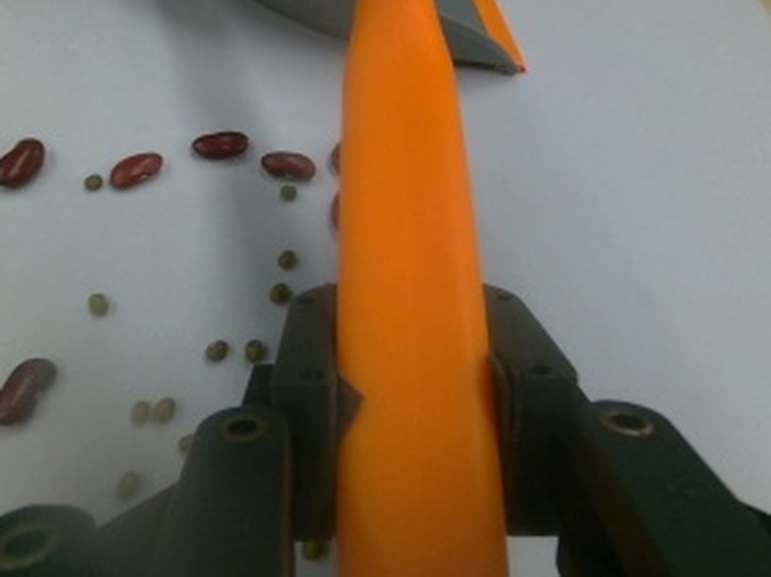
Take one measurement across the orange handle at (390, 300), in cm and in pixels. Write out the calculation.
Real span ≈ 2.0 cm
Edges: (338, 302), (481, 297)
Span in the image = √((481 − 338)² + (302 − 297)²) = 143 px
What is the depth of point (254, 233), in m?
0.163
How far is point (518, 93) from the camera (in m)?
0.222
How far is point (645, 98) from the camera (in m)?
0.240
